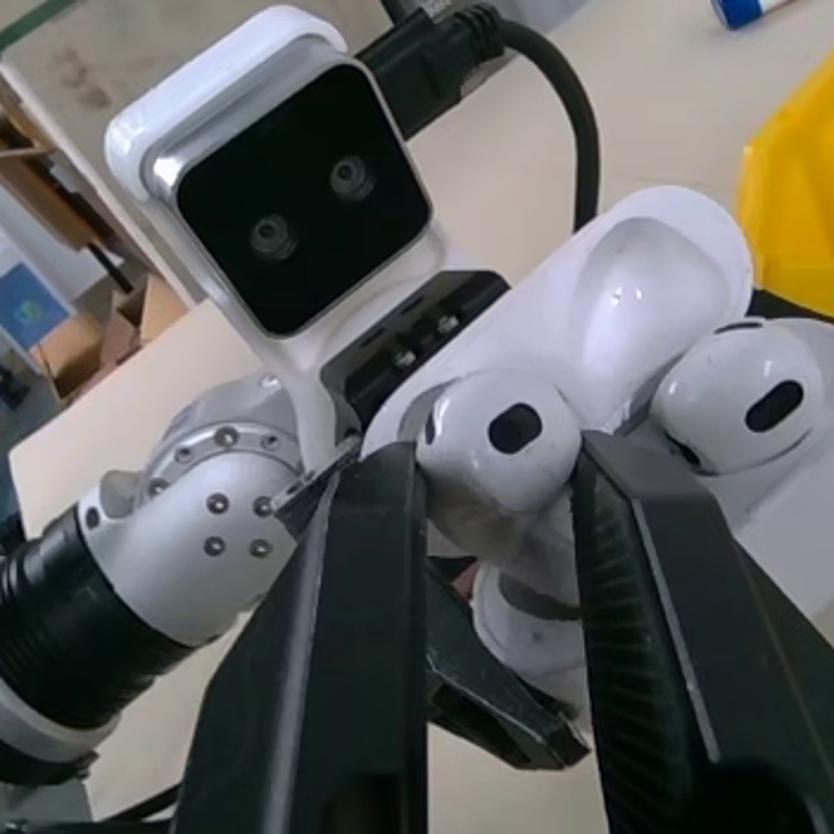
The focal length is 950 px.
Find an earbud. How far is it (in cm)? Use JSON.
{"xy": [742, 393], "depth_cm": 12.5}
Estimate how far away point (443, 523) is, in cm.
10.5
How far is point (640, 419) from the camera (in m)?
0.129
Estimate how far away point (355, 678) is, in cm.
6.3
